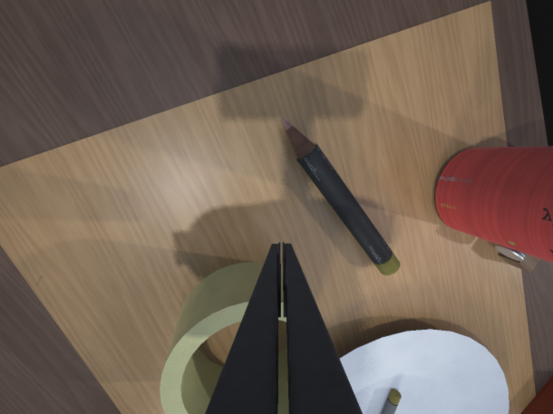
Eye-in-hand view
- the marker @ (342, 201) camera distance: 0.165 metres.
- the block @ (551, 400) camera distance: 0.263 metres.
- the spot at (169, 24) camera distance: 0.141 metres.
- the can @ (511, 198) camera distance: 0.139 metres.
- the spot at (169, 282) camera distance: 0.171 metres.
